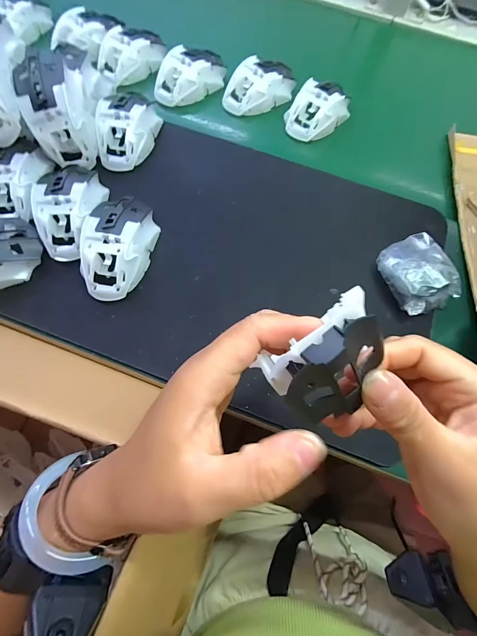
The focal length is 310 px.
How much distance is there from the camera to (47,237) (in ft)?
1.032

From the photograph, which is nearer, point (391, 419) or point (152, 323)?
point (391, 419)

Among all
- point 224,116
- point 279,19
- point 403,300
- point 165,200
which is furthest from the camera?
point 279,19

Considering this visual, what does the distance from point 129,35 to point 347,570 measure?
711mm

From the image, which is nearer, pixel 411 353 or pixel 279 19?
pixel 411 353

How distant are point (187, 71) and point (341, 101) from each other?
0.687ft

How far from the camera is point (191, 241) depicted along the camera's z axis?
34.8 cm

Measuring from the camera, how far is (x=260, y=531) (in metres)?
0.382

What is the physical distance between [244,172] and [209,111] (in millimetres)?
123

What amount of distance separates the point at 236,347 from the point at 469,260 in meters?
0.341

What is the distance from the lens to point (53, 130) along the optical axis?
1.094 feet

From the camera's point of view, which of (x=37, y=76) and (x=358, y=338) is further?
(x=37, y=76)

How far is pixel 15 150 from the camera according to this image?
333 mm

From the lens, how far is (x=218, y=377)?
13.5cm

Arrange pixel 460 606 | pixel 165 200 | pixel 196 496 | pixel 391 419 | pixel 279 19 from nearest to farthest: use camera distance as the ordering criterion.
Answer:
1. pixel 196 496
2. pixel 391 419
3. pixel 460 606
4. pixel 165 200
5. pixel 279 19

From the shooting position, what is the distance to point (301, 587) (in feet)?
1.028

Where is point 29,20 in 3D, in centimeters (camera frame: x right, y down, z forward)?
(-31.3, -44.6, 45.8)

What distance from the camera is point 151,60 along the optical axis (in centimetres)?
43.7

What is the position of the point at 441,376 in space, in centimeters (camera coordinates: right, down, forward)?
(10.2, 2.9, 15.4)

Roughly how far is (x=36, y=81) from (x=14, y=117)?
0.043m

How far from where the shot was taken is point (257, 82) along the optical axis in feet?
1.345

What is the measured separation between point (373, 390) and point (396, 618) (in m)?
0.323

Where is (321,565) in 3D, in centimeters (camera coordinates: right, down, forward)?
(8.7, 25.8, 31.9)
